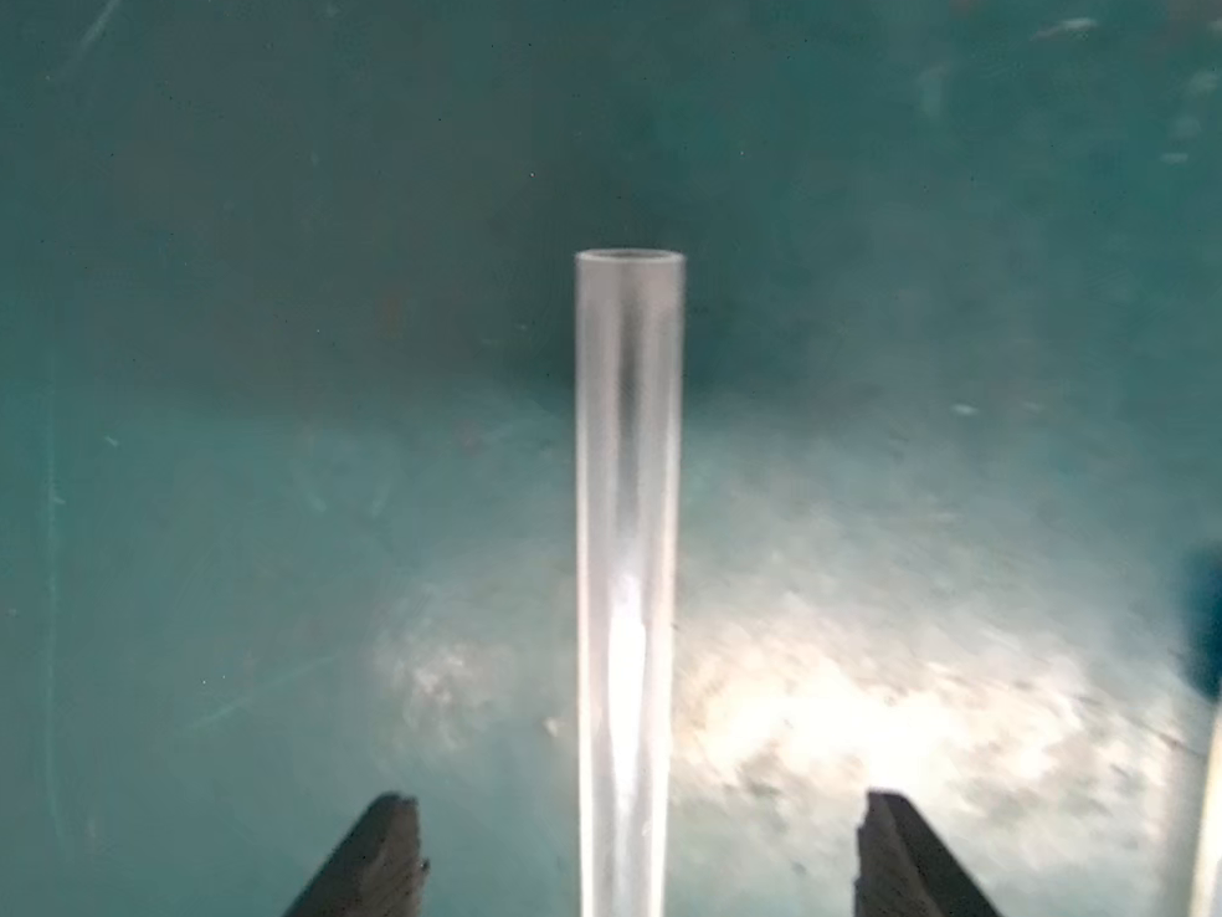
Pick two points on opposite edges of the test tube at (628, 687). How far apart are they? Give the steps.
Physical size ≈ 1.6 cm
Opposite edges: (578, 687), (671, 687)
Size in the image = 671 - 578 = 93 px
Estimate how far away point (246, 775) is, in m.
0.15
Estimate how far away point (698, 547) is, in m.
0.14
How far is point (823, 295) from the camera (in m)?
0.13
